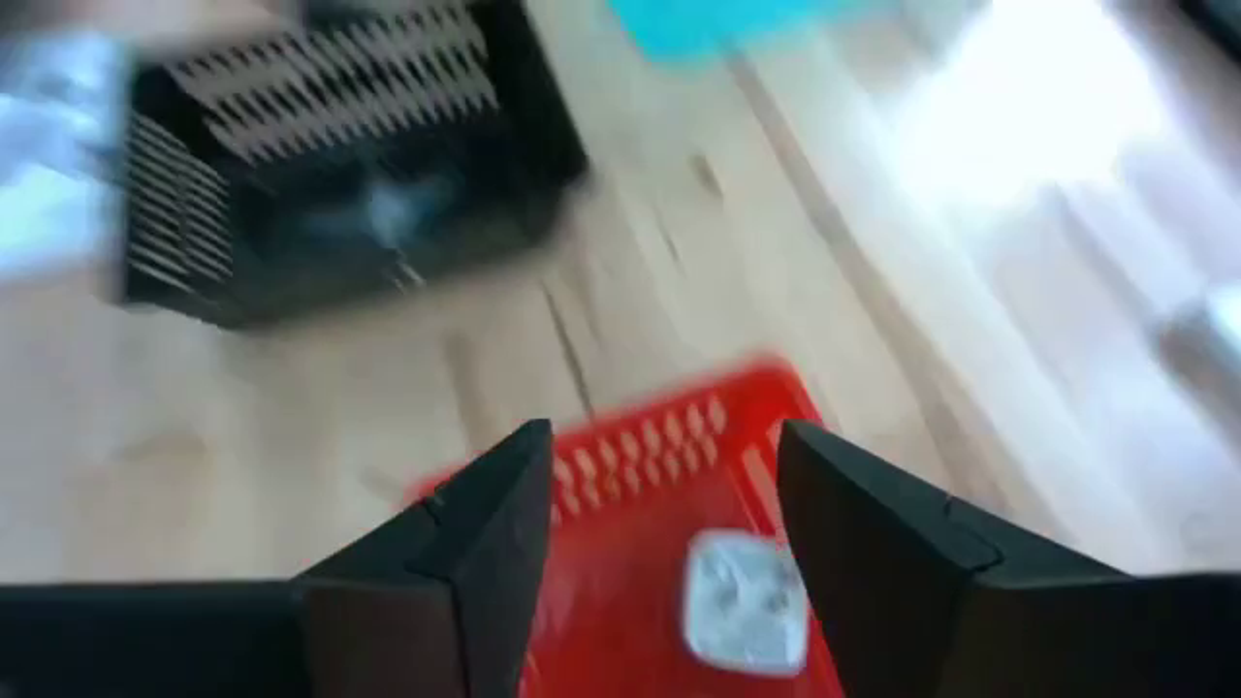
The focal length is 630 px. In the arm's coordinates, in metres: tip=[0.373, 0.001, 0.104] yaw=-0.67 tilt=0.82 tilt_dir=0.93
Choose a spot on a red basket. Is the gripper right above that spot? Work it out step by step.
Red basket: at (666, 468)
Spot straight below the gripper: (660, 553)
Error right in the picture ≈ 0.002 m
Error up in the picture ≈ 0.025 m
Picture right, in the arm's axes = (cos(yaw), sin(yaw)) = (cos(-0.67), sin(-0.67)) = (0.784, -0.621)
Picture up, in the arm's axes = (-sin(yaw), cos(yaw)) = (0.621, 0.784)
Move = error right × picture right + error up × picture up = 0.002 × (0.784, -0.621) + 0.025 × (0.621, 0.784) = (0.017, 0.018) m
Goal = tip + move = (0.373, 0.001) + (0.017, 0.018) = (0.390, 0.019) m
Distance to move = √(0.017² + 0.018²) = 0.025 m
Lined up (within 0.02 m)? 0.025 ≥ 0.02, so no
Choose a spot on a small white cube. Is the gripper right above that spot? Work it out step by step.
Small white cube: at (747, 603)
Spot straight below the gripper: (660, 553)
Error right in the picture ≈ 0.023 m
Error up in the picture ≈ -0.019 m
Picture right, in the arm's axes = (cos(yaw), sin(yaw)) = (cos(-0.67), sin(-0.67)) = (0.784, -0.621)
Picture up, in the arm's axes = (-sin(yaw), cos(yaw)) = (0.621, 0.784)
Move = error right × picture right + error up × picture up = 0.023 × (0.784, -0.621) + (-0.019) × (0.621, 0.784) = (0.006, -0.029) m
Goal = tip + move = (0.373, 0.001) + (0.006, -0.029) = (0.379, -0.028) m
Distance to move = √(0.006² + (-0.029)²) = 0.030 m
Lined up (within 0.02 m)? 0.030 ≥ 0.02, so no
